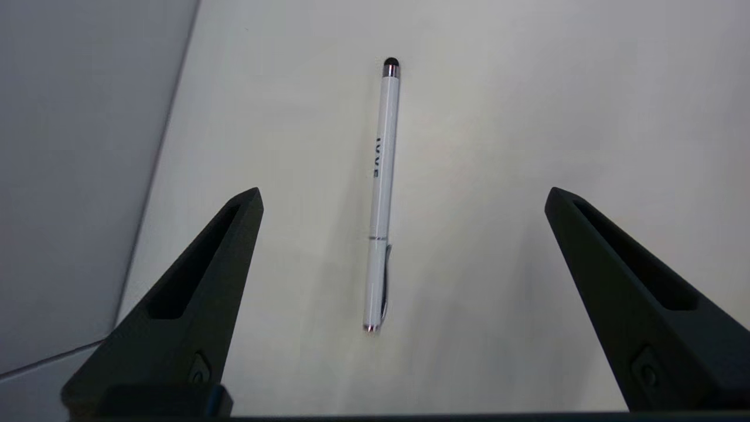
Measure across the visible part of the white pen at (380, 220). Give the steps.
Actual span ~ 14.3 cm
Opposite edges: (373, 332), (392, 58)
Apparent span = sqrt((392 - 373)**2 + (332 - 58)**2) = 275 px
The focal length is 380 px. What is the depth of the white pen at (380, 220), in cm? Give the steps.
Depth = focal length * actual span / apparent span = 380 * 14.3 / 275 = 19.8 cm
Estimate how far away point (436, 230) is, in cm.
19.4
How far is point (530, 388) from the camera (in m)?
0.183
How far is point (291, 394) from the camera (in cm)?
21.1
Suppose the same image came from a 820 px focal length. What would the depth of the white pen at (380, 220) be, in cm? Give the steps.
Depth = focal length * actual span / apparent span = 820 * 14.3 / 275 = 42.6 cm
